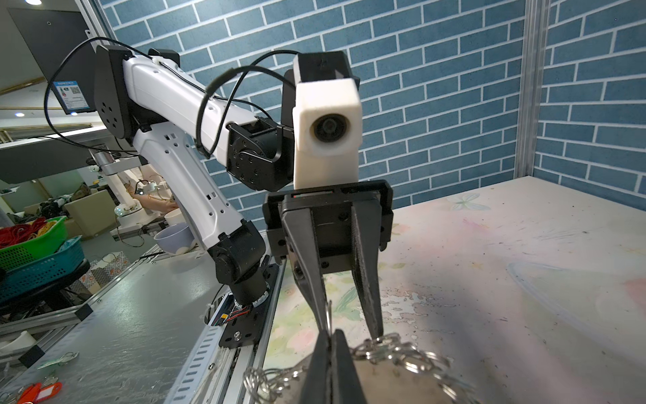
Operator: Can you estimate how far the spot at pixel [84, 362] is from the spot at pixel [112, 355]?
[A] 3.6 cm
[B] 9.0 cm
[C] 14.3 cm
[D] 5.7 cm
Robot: D
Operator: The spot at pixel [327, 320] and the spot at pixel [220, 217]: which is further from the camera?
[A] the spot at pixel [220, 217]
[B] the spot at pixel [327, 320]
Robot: A
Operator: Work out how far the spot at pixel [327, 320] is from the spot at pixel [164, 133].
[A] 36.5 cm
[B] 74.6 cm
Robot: A
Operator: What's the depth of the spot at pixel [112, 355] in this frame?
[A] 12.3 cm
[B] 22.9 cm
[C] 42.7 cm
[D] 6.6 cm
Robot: C
